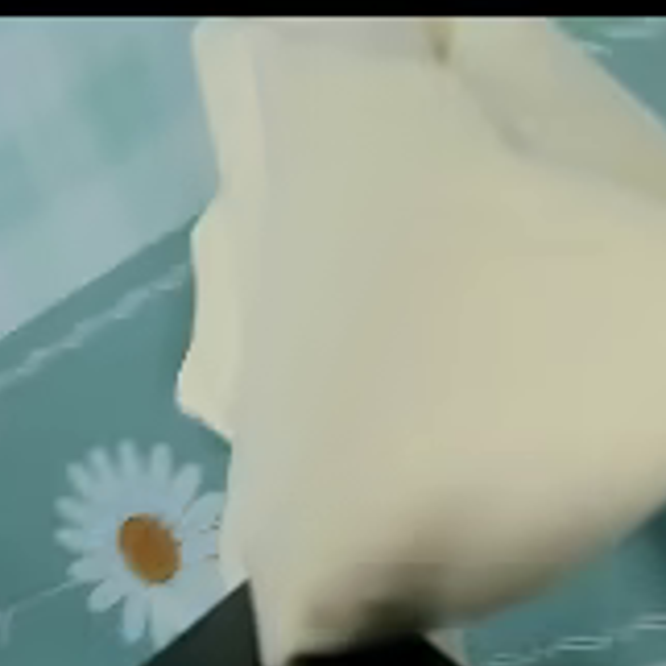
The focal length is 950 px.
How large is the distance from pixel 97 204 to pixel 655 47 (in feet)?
0.76

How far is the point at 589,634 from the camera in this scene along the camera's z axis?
39.7 centimetres

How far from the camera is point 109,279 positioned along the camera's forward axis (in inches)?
16.93

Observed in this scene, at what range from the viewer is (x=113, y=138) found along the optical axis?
41.2 cm

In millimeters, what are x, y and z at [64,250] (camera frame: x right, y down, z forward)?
(-123, -38, 434)

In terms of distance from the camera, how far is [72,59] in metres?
0.41

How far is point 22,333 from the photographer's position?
1.495ft

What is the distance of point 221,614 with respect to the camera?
165mm

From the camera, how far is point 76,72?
1.347ft

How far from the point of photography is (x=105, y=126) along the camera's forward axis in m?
0.41

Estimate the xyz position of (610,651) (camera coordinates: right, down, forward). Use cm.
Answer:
(11.7, 13.4, 39.6)

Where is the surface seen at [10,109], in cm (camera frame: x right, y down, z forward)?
(-14.2, -9.8, 42.3)

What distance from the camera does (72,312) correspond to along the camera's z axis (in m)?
0.44
